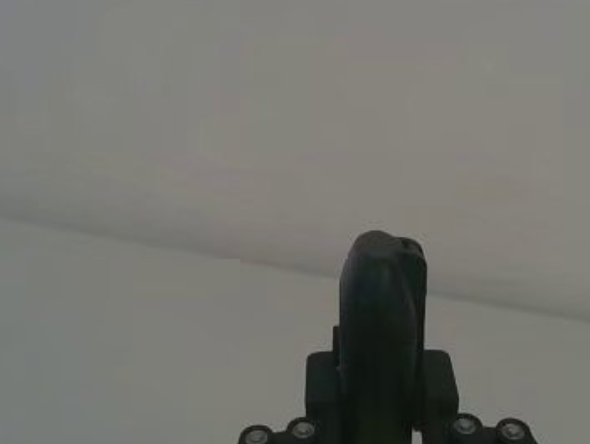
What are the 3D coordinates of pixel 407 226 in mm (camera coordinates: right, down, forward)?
(92, 4, 531)

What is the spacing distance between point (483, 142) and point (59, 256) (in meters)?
0.36

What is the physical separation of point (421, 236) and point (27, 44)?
37.9 centimetres

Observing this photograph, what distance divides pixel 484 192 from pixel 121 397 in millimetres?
295

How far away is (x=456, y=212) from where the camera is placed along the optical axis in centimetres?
51.2

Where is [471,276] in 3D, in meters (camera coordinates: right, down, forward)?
(0.143, 0.044, 0.525)

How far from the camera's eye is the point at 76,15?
56.8cm

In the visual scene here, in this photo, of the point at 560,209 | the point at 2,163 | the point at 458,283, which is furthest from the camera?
the point at 2,163

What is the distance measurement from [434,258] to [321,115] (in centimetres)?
14.7

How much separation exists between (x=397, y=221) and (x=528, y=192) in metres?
0.11

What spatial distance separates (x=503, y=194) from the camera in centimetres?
49.1

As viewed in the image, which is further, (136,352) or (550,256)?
(550,256)

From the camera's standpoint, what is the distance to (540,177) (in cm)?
47.4

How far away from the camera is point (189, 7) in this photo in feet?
1.74

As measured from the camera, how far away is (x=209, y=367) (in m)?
0.40

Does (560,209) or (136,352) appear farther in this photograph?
(560,209)

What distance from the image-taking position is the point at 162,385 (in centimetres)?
38.8

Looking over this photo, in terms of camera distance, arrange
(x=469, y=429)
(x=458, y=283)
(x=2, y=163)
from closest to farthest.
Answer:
(x=469, y=429), (x=458, y=283), (x=2, y=163)

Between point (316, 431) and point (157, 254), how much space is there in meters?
0.41

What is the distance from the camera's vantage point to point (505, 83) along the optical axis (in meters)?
0.46

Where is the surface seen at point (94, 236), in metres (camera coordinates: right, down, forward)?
(-0.172, 0.013, 0.588)

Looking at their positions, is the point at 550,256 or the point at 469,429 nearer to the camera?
the point at 469,429

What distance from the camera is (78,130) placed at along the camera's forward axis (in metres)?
0.61
